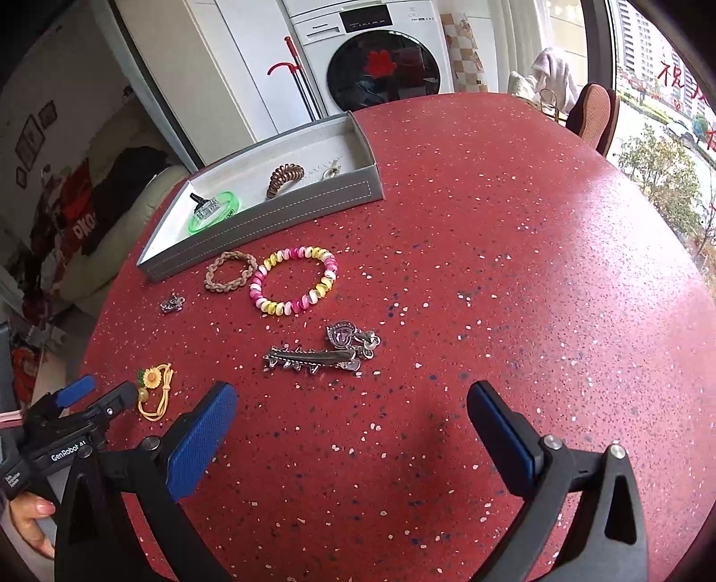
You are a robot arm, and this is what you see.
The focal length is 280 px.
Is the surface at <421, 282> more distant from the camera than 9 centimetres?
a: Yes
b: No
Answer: a
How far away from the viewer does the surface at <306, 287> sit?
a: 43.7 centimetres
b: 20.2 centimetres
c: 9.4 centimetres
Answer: b
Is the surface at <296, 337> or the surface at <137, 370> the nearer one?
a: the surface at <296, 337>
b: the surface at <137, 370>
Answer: a
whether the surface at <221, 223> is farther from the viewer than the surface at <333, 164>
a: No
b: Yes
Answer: a
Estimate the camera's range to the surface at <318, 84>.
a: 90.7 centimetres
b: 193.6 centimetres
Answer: a
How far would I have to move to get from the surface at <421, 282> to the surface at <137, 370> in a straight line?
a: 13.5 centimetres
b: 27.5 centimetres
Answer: b
